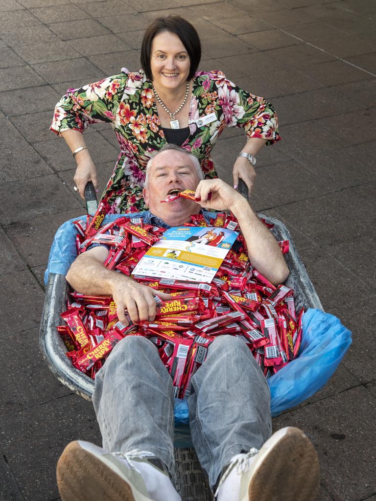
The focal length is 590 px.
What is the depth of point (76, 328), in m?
2.717
